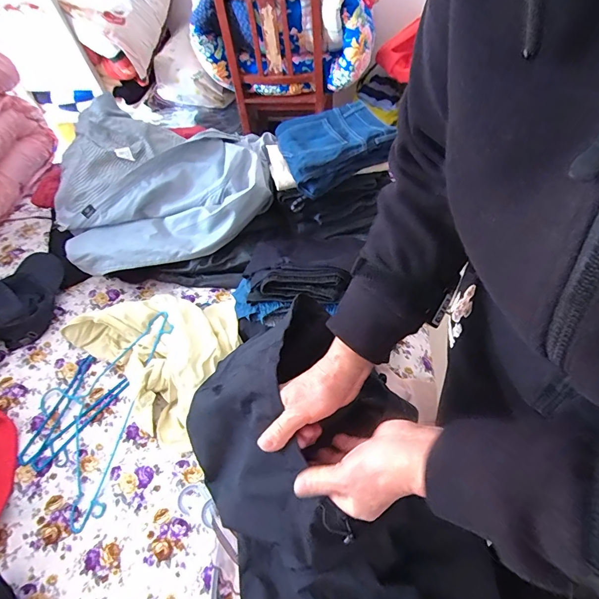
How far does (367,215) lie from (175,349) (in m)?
0.586

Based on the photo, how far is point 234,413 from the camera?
1.472 feet

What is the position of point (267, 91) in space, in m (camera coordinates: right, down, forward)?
(-0.134, -0.862, 1.527)

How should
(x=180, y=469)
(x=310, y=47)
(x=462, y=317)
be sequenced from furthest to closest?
1. (x=310, y=47)
2. (x=180, y=469)
3. (x=462, y=317)

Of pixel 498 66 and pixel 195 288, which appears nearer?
pixel 498 66

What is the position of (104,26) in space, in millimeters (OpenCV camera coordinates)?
(-777, -1088, 1468)

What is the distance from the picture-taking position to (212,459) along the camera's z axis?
506mm

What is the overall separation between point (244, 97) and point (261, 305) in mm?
1210

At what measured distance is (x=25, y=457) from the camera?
72.8 centimetres

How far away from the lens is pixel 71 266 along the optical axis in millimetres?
984

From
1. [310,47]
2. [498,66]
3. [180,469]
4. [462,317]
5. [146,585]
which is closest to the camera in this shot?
[498,66]

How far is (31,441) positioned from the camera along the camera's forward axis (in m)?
0.747

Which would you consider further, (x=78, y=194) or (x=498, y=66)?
(x=78, y=194)

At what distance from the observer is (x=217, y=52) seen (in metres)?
1.448

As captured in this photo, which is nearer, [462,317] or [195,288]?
[462,317]

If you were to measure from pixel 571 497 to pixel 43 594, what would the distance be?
75.9cm

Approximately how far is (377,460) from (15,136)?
141.6 cm

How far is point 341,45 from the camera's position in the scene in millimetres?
1411

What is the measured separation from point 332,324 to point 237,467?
8.16 inches

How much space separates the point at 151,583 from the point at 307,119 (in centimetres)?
104.1

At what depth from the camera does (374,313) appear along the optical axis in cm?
38.6

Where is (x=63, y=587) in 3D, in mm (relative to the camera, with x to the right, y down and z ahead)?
(-369, 450, 609)

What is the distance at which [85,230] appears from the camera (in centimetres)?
92.6
